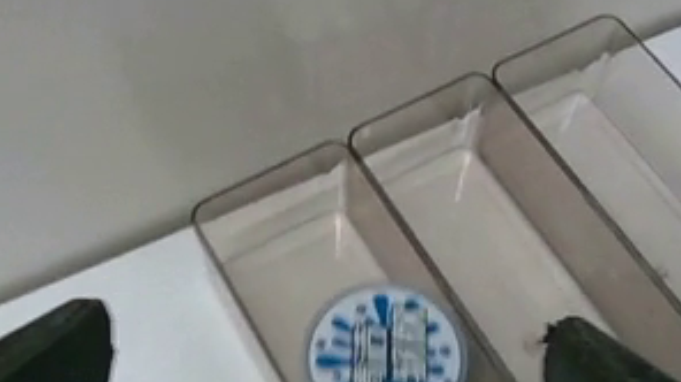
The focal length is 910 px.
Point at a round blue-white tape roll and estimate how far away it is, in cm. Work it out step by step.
Pixel: (387, 353)
Opposite edges: (307, 370), (465, 370)
Size in pixels = 465 − 307 = 158 px
Physical size ≈ 6.1 cm
Distance from the camera = focal length × physical size / size in pixels = 910 × 6.1 / 158 = 35.1 cm
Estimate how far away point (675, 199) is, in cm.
47.3
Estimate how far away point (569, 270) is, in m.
0.448
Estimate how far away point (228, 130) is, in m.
0.414
